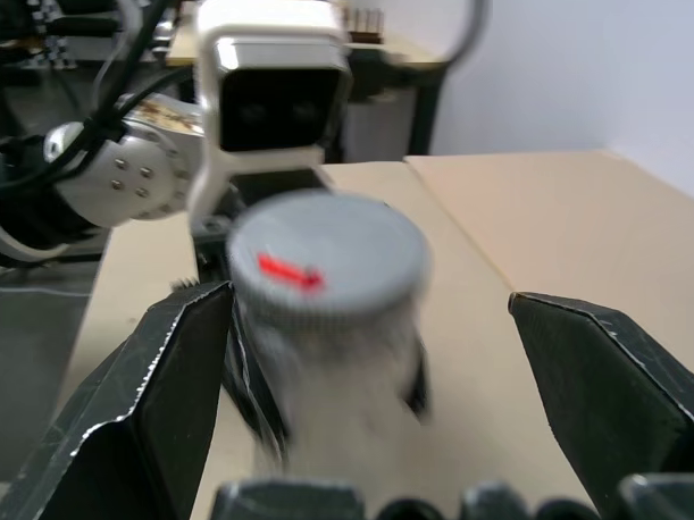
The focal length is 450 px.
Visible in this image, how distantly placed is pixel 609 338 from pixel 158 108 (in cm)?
22.3

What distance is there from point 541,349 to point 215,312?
0.218ft

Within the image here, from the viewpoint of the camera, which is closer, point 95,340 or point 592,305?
point 592,305

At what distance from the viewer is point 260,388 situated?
0.109 metres

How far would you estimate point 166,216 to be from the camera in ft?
0.810

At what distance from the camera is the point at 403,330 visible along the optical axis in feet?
0.326

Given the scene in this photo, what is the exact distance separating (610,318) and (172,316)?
73 millimetres

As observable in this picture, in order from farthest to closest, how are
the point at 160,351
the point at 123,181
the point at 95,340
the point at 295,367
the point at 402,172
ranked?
the point at 402,172
the point at 95,340
the point at 123,181
the point at 295,367
the point at 160,351

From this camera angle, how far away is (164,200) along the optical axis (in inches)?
9.18

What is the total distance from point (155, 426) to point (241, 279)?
0.039 m

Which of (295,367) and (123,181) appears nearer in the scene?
(295,367)

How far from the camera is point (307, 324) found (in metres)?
0.089

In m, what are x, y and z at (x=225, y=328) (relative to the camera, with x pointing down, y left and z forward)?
(0.015, 0.026, 0.097)

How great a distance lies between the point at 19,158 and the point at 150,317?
0.196 m

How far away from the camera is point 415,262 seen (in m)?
0.098

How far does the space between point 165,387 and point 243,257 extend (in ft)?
0.130

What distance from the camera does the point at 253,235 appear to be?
10.3 cm

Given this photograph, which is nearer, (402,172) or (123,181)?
(123,181)

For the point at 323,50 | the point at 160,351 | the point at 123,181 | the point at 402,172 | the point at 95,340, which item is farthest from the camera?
the point at 402,172

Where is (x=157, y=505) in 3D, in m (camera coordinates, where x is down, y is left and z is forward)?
(0.035, 0.027, 0.062)

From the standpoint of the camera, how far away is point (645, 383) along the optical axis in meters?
0.064

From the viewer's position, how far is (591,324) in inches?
2.97

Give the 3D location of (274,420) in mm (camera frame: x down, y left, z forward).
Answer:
(40, 18, 110)
